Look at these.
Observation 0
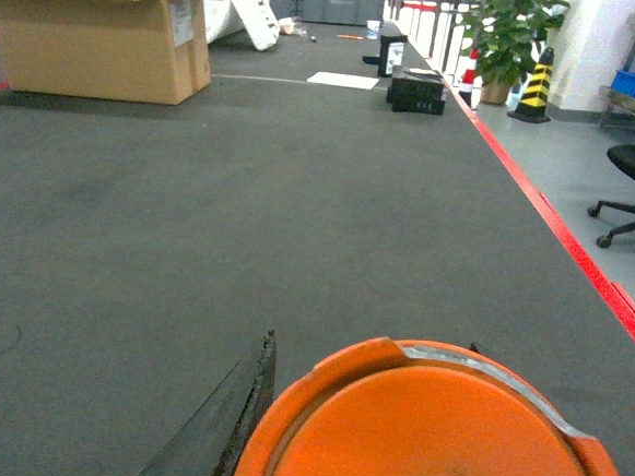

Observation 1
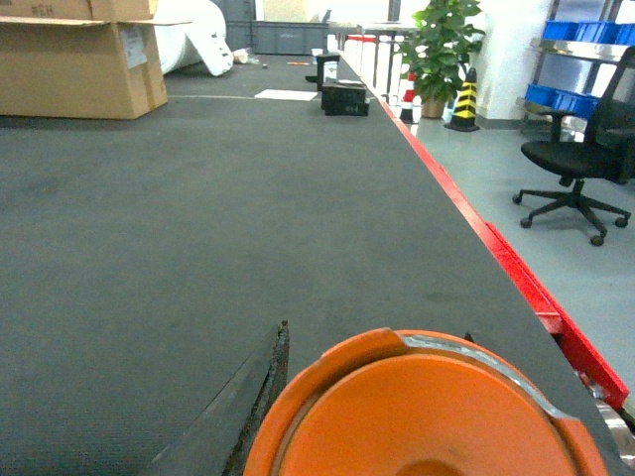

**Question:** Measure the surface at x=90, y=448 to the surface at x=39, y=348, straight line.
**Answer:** About 13.8 cm.

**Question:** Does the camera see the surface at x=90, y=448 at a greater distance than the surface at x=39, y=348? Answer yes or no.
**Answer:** No.

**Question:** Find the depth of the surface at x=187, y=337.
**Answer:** About 40.7 cm.

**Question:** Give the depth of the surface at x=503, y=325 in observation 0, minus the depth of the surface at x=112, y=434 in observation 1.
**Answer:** 17.7 cm.

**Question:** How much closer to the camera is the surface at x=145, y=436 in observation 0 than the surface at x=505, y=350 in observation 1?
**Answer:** 6.0 cm.

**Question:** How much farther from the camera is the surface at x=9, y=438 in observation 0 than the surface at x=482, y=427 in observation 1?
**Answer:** 27.3 cm.

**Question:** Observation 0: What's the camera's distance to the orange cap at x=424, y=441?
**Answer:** About 6.4 cm.

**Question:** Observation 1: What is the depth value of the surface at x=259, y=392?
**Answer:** About 7.2 cm.

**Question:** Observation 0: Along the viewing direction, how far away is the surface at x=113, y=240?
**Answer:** About 59.2 cm.

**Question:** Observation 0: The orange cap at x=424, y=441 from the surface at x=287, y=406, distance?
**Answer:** About 2.1 cm.

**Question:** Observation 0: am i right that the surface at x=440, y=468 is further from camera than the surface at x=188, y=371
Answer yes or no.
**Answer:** No.

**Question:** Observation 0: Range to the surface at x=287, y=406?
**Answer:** About 6.8 cm.

